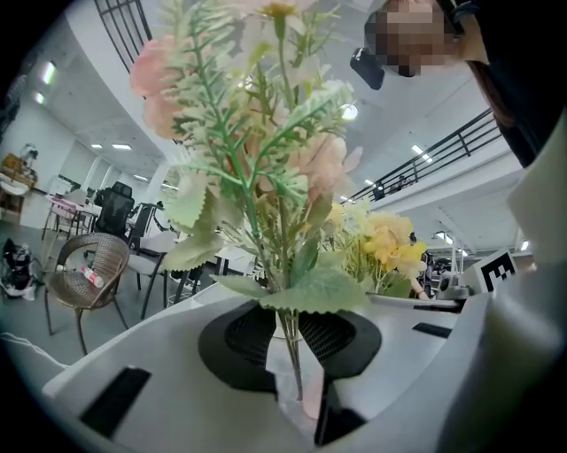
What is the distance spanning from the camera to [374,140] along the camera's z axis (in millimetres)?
3390

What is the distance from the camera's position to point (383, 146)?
11.254 ft

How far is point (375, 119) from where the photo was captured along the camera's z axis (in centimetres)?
280.4

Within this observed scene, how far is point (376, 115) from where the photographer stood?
2701 millimetres

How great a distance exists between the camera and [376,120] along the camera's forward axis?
111.38 inches

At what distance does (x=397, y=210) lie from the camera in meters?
2.593

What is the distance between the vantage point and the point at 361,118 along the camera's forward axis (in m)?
2.953
